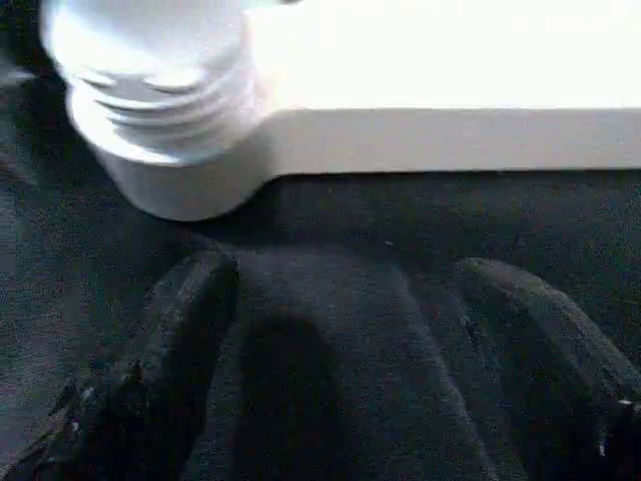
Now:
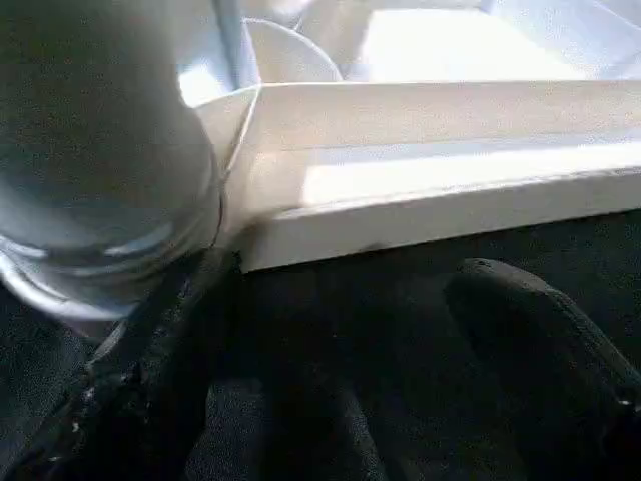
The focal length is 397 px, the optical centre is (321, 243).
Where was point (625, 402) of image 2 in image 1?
on the gripper
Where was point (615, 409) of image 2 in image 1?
on the gripper
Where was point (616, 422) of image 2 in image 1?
on the gripper
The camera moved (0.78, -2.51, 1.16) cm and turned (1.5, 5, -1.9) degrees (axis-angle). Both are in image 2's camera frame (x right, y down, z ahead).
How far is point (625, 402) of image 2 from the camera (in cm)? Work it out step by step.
Match in image 1: it moves with the camera, so can't triangulate
Estimated depth ≈ 5.6 cm
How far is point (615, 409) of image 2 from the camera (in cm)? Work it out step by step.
Match in image 1: it moves with the camera, so can't triangulate
Estimated depth ≈ 5.7 cm
